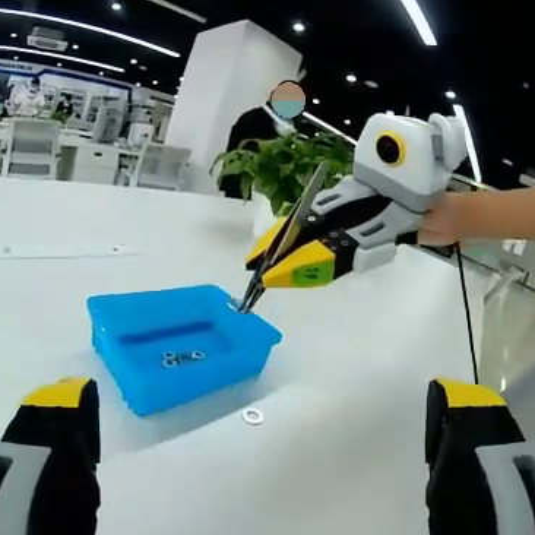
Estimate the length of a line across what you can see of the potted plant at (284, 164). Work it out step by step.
Real size ≈ 29.2 cm
Edges: (242, 191), (333, 135)
Size in pixels = √((333 − 242)² + (191 − 135)²) = 107 px
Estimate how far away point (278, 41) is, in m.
3.274
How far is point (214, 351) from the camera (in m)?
0.327
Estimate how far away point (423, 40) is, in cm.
205.7
